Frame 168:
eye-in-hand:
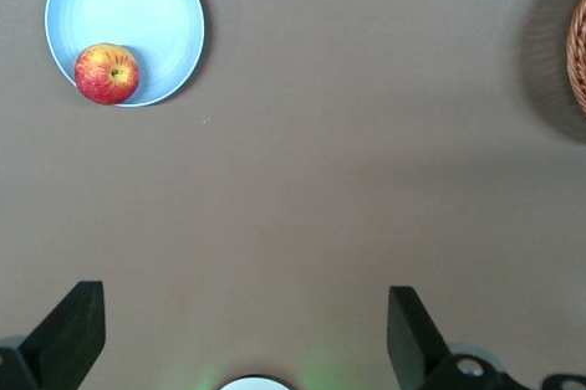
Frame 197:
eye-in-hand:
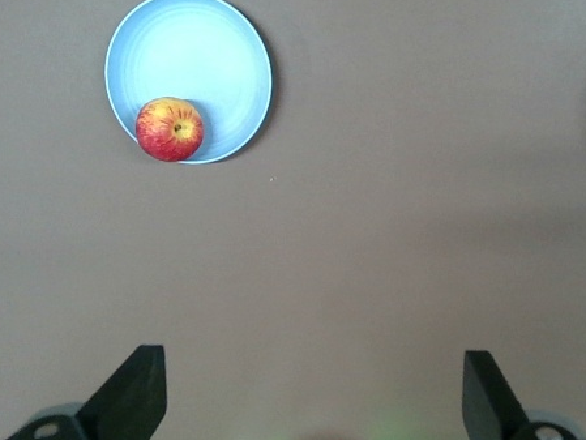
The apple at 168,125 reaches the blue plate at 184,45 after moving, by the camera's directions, 0.9 centimeters right, 10.0 centimeters up and 3.1 centimeters forward.
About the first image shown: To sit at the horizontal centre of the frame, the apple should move right.
